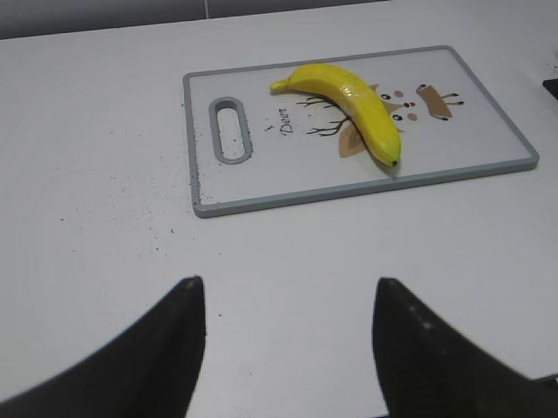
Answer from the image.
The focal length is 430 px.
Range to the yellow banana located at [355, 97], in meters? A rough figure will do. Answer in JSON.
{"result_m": 0.46}
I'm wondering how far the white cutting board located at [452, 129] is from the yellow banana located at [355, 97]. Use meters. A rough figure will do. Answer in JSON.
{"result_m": 0.11}
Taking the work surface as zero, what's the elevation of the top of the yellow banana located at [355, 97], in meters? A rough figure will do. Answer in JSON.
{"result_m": 0.04}
